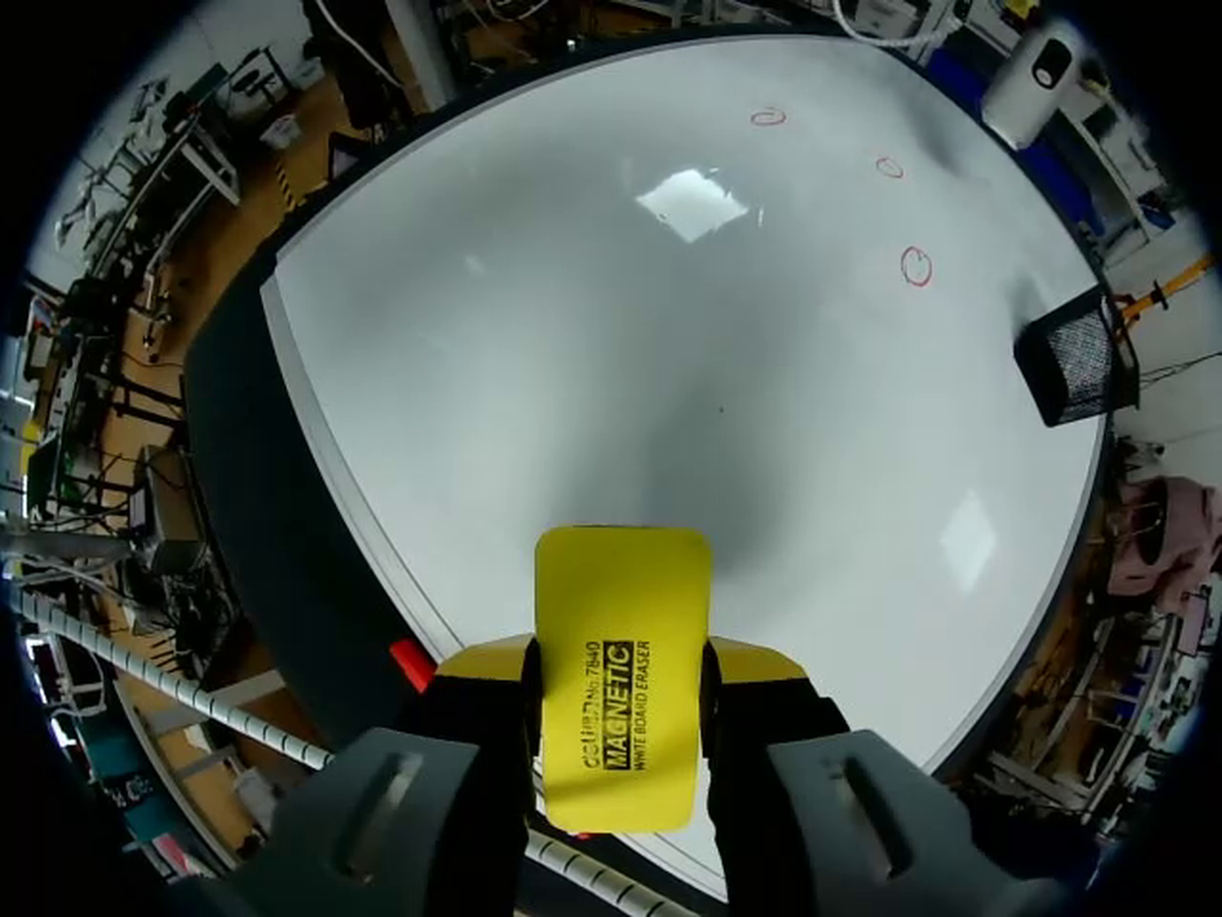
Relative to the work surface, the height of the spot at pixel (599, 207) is 0.00 metres.
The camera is 0.17 metres above the work surface.
